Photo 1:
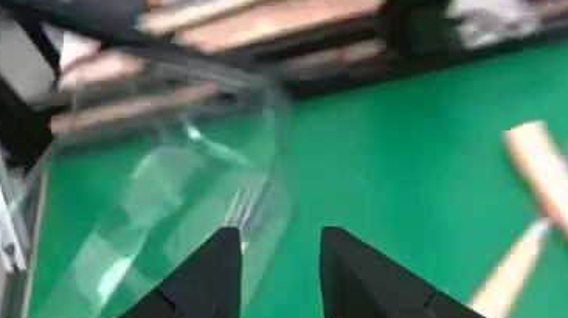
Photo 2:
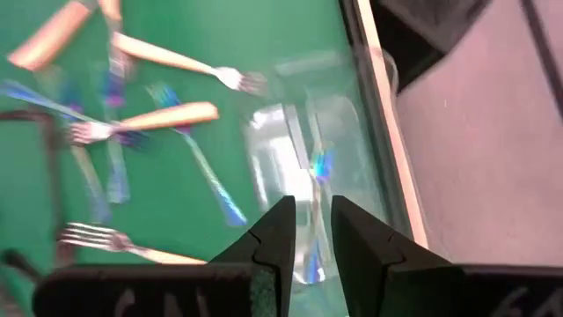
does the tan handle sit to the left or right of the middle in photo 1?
Right.
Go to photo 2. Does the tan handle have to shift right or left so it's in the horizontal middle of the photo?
Right.
